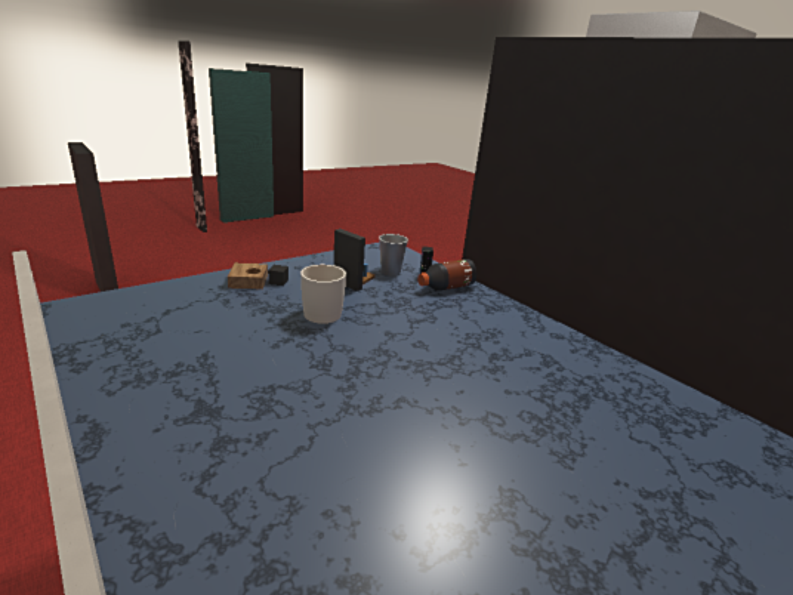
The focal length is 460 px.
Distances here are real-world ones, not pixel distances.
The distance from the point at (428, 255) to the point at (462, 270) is 3.8 in.
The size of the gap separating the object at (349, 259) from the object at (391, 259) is 3.8 in.
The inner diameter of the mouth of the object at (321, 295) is 3.2 in.
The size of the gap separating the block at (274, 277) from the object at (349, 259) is 4.1 in.
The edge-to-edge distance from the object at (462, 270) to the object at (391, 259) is 3.1 in.
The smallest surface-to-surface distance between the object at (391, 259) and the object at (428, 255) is 1.5 in.
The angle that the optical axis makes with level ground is 26 degrees.
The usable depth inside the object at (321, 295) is 3.6 in.
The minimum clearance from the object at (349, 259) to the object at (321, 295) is 3.6 in.
